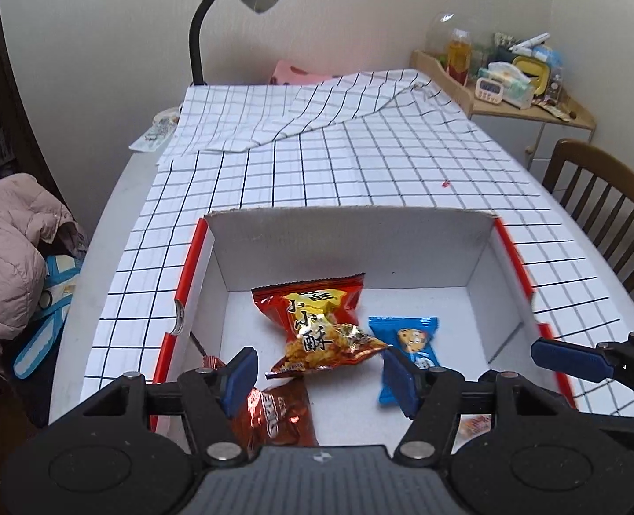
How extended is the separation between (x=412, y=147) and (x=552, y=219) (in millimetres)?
289

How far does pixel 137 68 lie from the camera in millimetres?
731

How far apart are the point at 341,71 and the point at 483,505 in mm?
1052

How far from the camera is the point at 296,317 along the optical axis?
0.855 ft

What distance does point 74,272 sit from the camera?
0.751m

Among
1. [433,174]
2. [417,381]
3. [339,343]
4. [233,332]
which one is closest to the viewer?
[417,381]

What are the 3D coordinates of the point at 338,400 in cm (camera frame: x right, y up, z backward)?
(1.9, -12.7, -27.2)

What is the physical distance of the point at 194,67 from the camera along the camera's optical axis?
2.162 ft

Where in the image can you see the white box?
(218, 255)

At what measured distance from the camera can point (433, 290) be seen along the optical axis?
0.354 metres

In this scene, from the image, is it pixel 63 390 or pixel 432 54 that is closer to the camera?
pixel 63 390

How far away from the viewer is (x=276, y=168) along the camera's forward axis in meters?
0.537

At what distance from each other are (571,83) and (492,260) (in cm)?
113.5

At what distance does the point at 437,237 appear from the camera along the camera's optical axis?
30.4 cm

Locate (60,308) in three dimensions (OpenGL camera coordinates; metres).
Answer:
(-0.692, -0.125, -0.682)

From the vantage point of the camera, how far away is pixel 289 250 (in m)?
0.315

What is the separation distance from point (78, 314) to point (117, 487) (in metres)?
0.403

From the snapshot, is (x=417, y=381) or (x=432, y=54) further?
(x=432, y=54)
